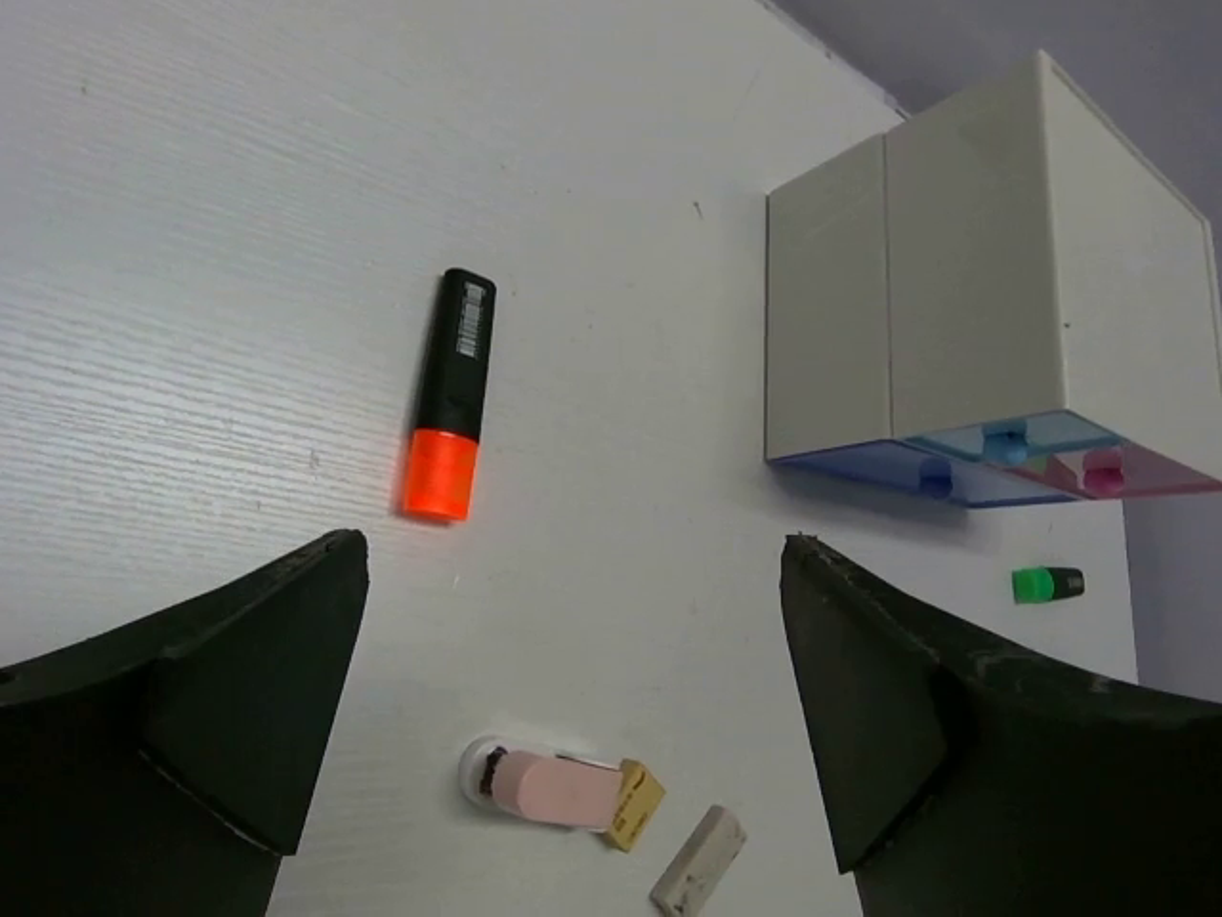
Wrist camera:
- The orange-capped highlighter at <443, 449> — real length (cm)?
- 10.5 centimeters
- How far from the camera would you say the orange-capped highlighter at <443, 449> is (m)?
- 0.295 meters
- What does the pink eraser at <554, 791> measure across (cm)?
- 2.2 centimeters
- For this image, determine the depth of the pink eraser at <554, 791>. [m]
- 0.279 meters
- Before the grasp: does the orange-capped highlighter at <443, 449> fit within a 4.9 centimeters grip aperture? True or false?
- true
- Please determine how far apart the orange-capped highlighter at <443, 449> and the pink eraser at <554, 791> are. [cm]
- 13.6 centimeters
